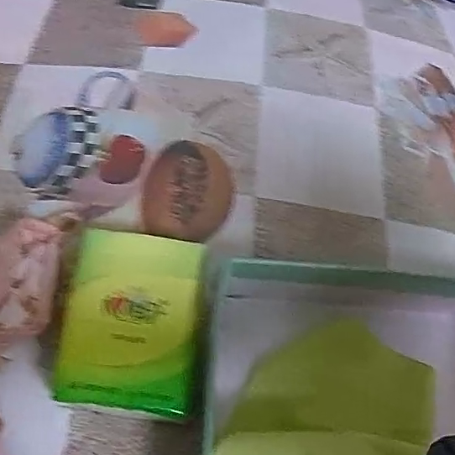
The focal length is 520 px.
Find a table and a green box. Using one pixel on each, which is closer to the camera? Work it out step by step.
Table: pixel (290, 69), depth ~ 25.1 cm
Green box: pixel (130, 329), depth ~ 17.2 cm
Compare the depths: 17.2 < 25.1
Answer: green box
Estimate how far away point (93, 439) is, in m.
0.18
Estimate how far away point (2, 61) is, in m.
0.24
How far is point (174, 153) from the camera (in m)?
0.23
